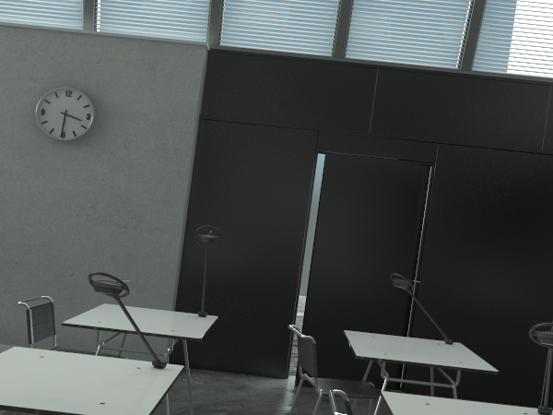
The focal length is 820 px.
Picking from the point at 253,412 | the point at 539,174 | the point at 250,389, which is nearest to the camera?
the point at 253,412

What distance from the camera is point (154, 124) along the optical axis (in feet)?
20.5

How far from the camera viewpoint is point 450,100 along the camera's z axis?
21.1 ft

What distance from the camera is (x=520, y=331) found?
253 inches

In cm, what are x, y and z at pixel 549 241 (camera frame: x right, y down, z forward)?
(213, 26, 642)

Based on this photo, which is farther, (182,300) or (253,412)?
(182,300)

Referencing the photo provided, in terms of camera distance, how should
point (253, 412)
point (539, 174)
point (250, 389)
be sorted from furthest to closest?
point (539, 174), point (250, 389), point (253, 412)

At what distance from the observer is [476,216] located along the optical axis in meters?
6.43

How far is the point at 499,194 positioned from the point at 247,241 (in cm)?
200

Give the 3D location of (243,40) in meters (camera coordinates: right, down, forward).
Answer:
(-0.26, -1.32, 6.50)

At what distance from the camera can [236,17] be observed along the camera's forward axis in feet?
21.2

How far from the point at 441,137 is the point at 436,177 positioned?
31cm

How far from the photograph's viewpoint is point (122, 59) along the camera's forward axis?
6.29m

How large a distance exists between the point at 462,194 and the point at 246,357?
2130 millimetres

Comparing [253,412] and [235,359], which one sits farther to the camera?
[235,359]

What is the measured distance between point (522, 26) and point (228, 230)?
9.03ft

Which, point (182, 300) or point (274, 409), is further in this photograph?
point (182, 300)

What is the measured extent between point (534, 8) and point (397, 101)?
4.02 ft

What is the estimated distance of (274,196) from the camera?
6456 mm

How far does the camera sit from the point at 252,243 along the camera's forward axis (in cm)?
646

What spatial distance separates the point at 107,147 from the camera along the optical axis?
626 cm

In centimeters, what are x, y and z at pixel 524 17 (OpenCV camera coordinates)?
(189, -144, 634)

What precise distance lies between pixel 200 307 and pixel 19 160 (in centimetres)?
180
